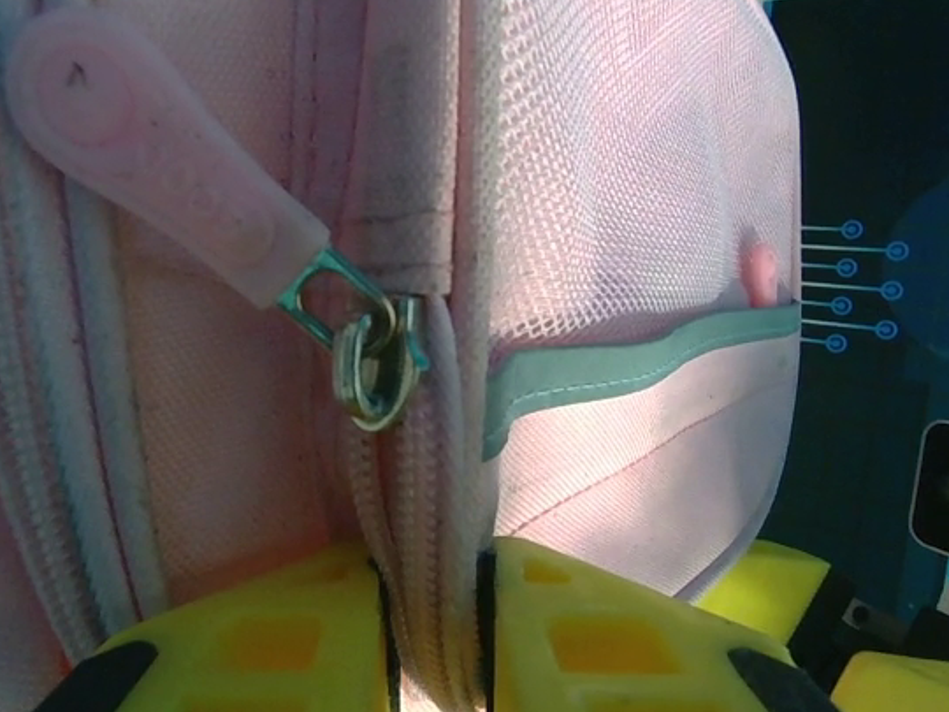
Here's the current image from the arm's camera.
### I need to know whether the bag near (53, 498) is less than 2.1 cm from the hand's fingertips.
No

